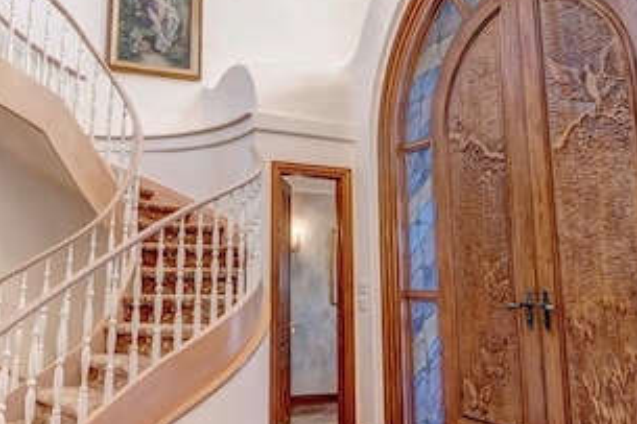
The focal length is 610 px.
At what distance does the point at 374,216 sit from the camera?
4.68m

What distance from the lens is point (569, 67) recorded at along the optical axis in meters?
3.39

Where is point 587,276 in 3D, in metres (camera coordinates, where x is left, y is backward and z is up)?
(-1.36, -3.30, -0.31)

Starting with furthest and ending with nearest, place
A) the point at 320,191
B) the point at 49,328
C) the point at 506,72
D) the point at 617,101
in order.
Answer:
the point at 320,191 → the point at 49,328 → the point at 506,72 → the point at 617,101

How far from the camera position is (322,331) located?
6.71 m

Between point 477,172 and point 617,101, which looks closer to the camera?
point 617,101

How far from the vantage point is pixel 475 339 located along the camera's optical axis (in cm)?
393

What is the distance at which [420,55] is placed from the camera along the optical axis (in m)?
4.49

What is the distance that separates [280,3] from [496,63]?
382 centimetres

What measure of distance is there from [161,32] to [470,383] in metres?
4.52

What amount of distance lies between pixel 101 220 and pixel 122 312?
76 centimetres

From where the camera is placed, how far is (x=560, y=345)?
3409 mm

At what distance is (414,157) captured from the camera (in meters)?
4.49

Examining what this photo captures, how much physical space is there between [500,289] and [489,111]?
1.08 metres

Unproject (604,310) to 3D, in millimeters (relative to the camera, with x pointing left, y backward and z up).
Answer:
(-1396, -3216, -468)

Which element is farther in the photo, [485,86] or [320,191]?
[320,191]

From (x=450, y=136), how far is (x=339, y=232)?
3.98 ft

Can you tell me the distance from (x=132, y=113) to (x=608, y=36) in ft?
10.5

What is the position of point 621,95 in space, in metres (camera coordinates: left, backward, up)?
(-1.49, -3.15, 0.59)

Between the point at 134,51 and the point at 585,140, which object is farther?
the point at 134,51

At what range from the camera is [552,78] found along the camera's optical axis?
3.48 meters

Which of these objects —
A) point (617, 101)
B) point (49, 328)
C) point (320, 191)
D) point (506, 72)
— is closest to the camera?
point (617, 101)

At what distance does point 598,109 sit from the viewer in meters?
3.25
